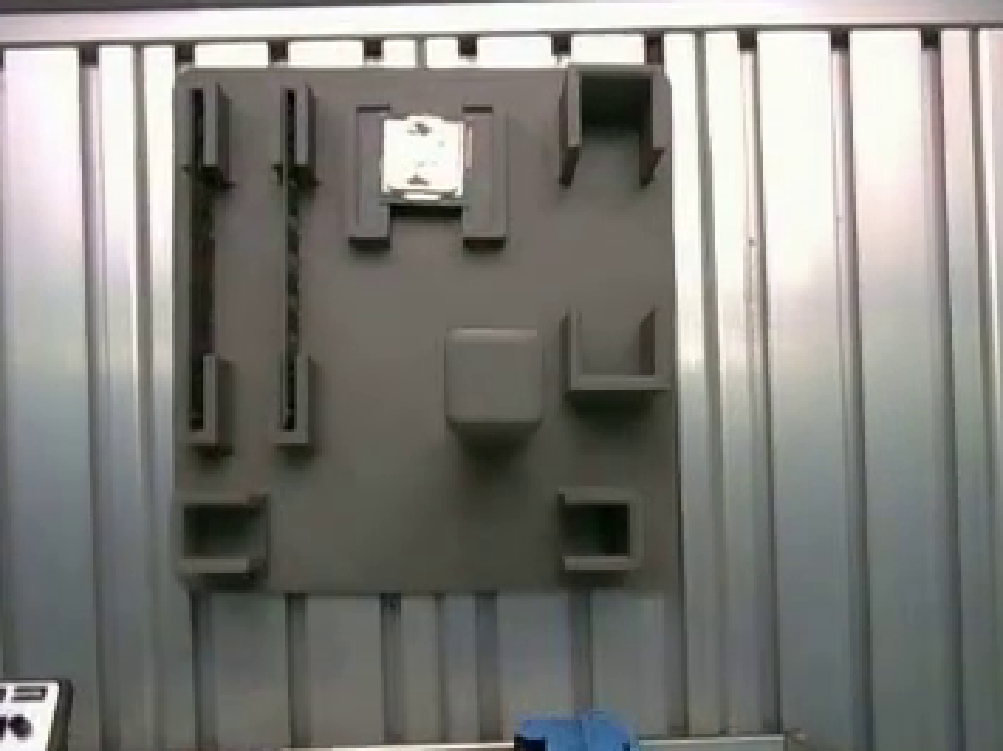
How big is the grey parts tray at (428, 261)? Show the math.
True size ≈ 21.6 cm
Edge pixels: (422, 71), (427, 590)
Apparent size = √((427 − 422)² + (590 − 71)²) = 519 px
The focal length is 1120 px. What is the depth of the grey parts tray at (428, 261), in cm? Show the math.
Depth = focal length × true size / apparent size = 1120 × 21.6 / 519 = 46.6 cm
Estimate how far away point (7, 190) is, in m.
0.467
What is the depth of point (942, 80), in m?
0.481
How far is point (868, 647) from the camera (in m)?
0.478
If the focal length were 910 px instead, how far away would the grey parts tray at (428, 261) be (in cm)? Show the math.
Depth = focal length × true size / apparent size = 910 × 21.6 / 519 = 37.9 cm
